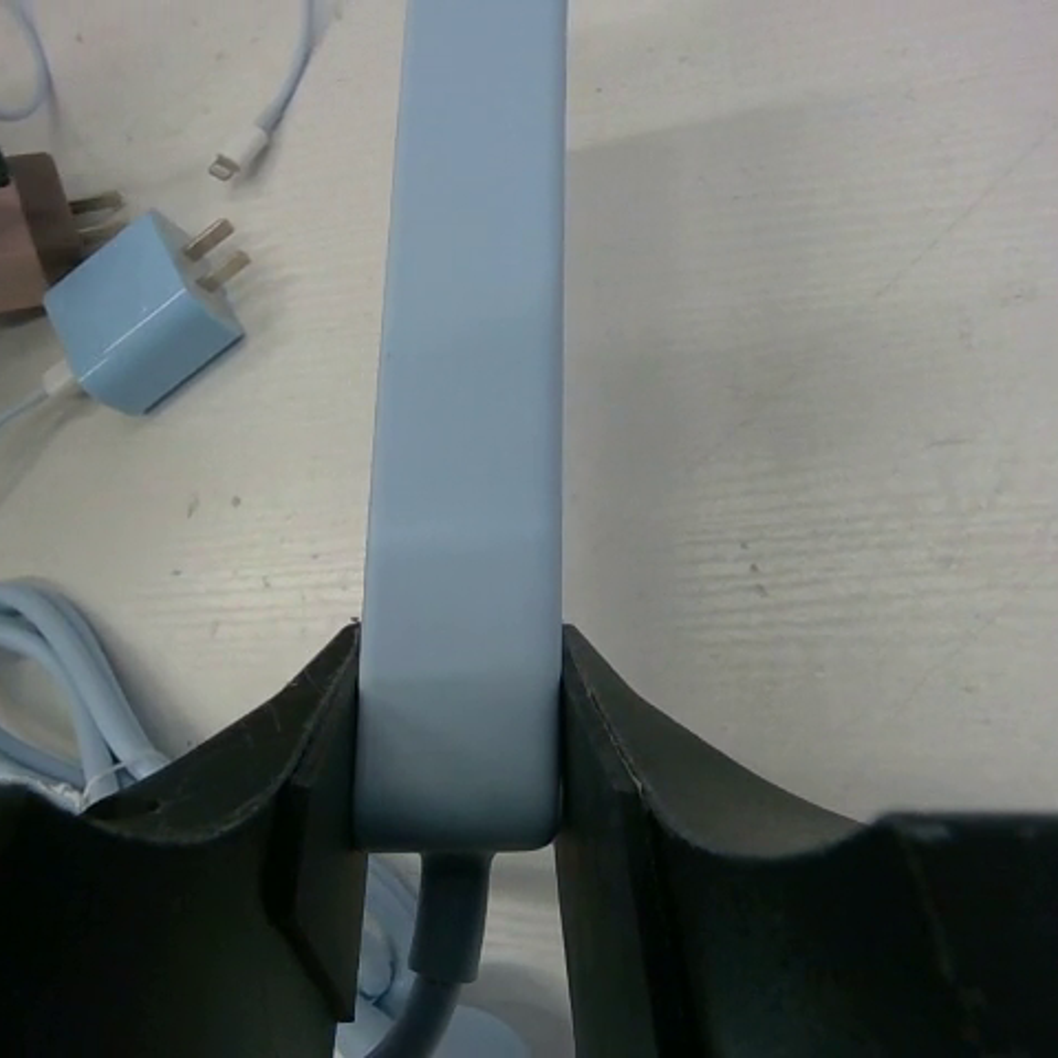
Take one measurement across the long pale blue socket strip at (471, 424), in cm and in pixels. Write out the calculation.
True size ≈ 2.5 cm
Opposite edges: (378, 422), (561, 427)
Size in the image = √((561 - 378)² + (427 - 422)²) = 183 px
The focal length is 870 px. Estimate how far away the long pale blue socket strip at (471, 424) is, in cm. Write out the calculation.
Distance from the camera = focal length · true size / size in the image = 870 · 2.5 / 183 = 11.9 cm
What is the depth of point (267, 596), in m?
0.236
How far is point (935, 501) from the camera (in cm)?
18.2
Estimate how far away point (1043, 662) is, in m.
0.170
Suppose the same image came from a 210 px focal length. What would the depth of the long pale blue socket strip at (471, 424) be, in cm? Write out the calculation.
Distance from the camera = focal length · true size / size in the image = 210 · 2.5 / 183 = 2.9 cm
